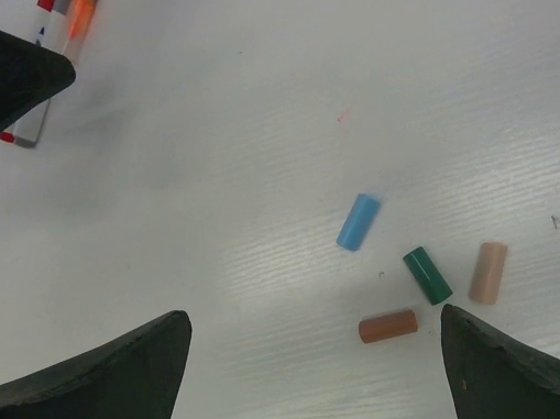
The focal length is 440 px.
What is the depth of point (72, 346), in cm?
29.6
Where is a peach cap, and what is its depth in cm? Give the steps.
Pixel: (487, 272)
Edge pixels: (481, 304), (495, 242)
Apparent size = √((495 − 481)² + (304 − 242)²) = 64 px
Physical size ≈ 3.2 cm
Distance = focal length × physical size ÷ apparent size = 440 × 3.2 ÷ 64 = 22.0 cm
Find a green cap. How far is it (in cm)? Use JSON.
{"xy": [427, 275], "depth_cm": 22.4}
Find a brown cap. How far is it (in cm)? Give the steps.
Pixel: (388, 326)
Edge pixels: (358, 333), (416, 319)
Apparent size = √((416 − 358)² + (333 − 319)²) = 60 px
Physical size ≈ 3.2 cm
Distance = focal length × physical size ÷ apparent size = 440 × 3.2 ÷ 60 = 23.5 cm
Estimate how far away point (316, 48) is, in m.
0.24
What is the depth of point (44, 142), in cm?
29.7
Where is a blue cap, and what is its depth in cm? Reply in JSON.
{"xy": [358, 221], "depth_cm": 23.4}
